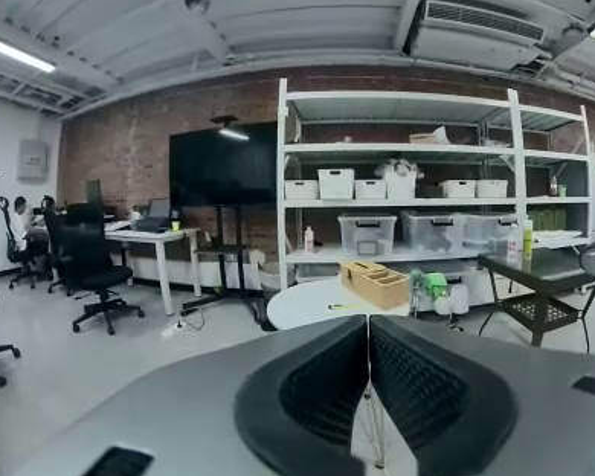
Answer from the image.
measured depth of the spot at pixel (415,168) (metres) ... 1.6
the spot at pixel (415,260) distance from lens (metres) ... 1.6
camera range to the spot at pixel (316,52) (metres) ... 2.0
